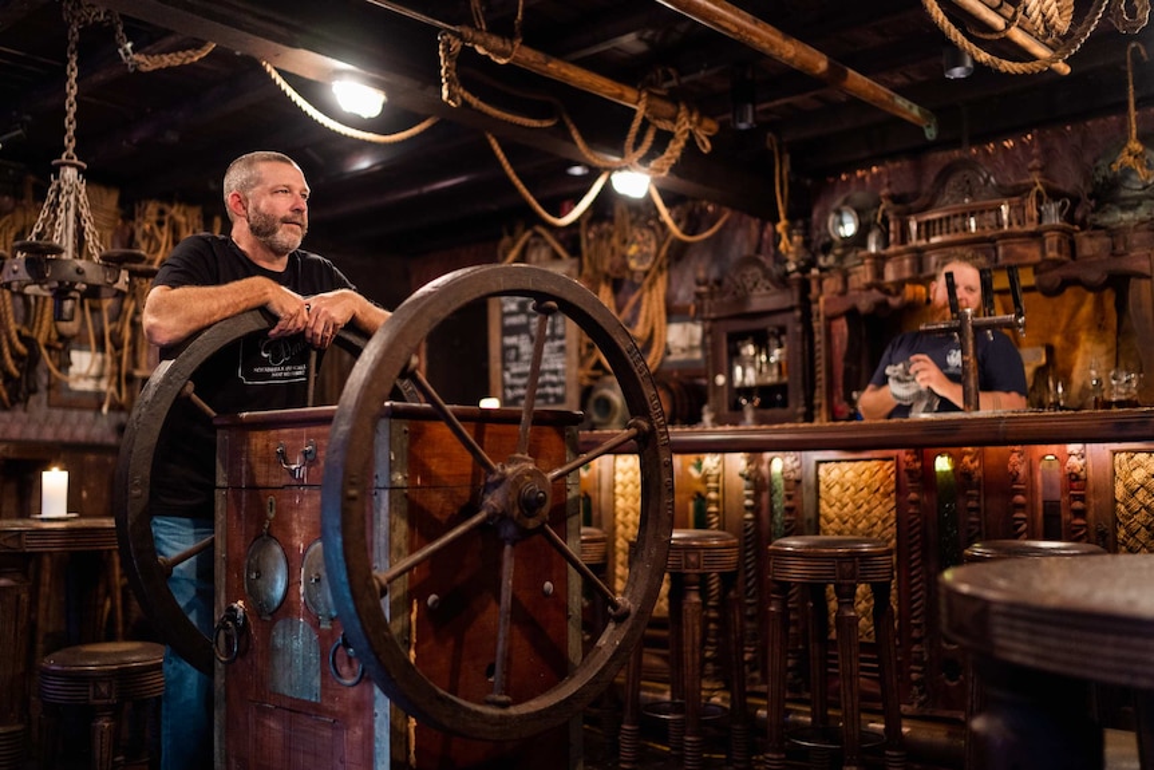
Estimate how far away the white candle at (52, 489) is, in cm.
379.9
